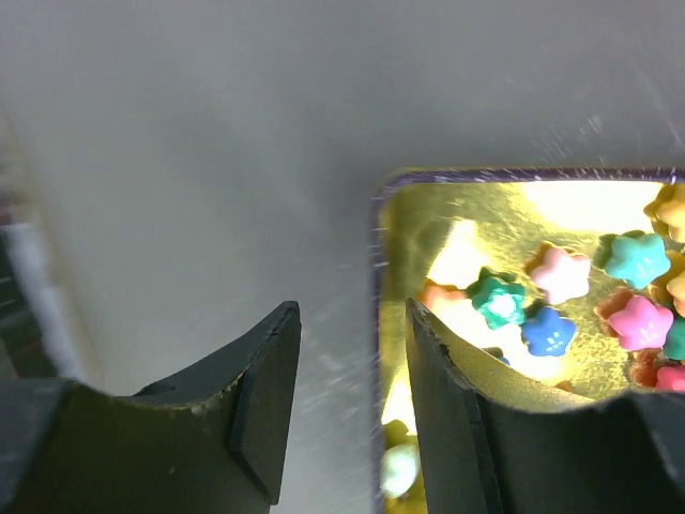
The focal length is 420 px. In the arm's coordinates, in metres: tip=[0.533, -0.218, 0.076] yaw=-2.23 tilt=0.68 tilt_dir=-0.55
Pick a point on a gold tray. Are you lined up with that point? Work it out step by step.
Gold tray: at (447, 224)
Spot straight below the gripper: (361, 277)
Error right in the picture: about 0.039 m
Error up in the picture: about 0.026 m
Picture right, in the arm's axes = (cos(yaw), sin(yaw)) = (cos(-2.23), sin(-2.23)) = (-0.612, -0.790)
Picture up, in the arm's axes = (-sin(yaw), cos(yaw)) = (0.790, -0.612)
Move = error right * picture right + error up * picture up = 0.039 * (-0.612, -0.790) + 0.026 * (0.790, -0.612) = (-0.003, -0.047) m
New position = tip + move = (0.533, -0.218) + (-0.003, -0.047) = (0.530, -0.265) m
Length of the move = sqrt((-0.003)^2 + (-0.047)^2) = 0.047 m
Lined up (within 0.02 m)? 0.047 >= 0.02, so no
